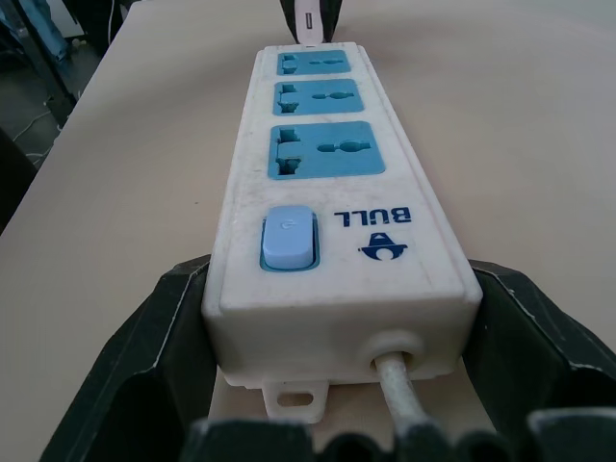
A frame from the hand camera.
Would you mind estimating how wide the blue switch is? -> Approximately 10 mm
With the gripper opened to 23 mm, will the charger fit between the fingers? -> No
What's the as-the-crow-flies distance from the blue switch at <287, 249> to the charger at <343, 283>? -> Approximately 13 mm
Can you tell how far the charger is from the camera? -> Approximately 73 mm
